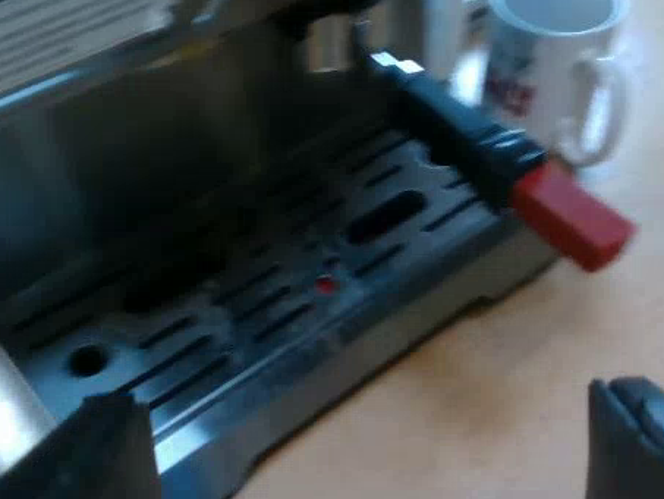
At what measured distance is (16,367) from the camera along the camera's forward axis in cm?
40.6

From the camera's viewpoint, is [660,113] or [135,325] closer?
[135,325]

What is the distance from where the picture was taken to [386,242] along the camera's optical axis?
0.460m

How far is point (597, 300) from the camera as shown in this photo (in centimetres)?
50.6

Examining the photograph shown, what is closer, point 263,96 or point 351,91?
point 263,96

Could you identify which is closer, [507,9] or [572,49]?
[572,49]

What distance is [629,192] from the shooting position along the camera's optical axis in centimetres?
57.1

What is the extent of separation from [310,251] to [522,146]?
5.59 inches

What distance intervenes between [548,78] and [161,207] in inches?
9.93

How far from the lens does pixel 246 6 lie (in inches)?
11.33

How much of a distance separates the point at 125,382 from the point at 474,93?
0.361 m

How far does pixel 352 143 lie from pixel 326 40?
0.138 m

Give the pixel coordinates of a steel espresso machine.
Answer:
(161, 173)

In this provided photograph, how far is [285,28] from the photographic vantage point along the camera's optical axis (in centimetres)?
37.5

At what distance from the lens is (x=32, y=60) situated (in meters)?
0.249

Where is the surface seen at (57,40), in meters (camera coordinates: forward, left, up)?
(0.250, 0.076, 0.058)

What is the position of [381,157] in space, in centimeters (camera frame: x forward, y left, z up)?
(50.8, -2.9, 5.3)

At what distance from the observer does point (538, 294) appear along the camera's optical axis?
51.0 cm
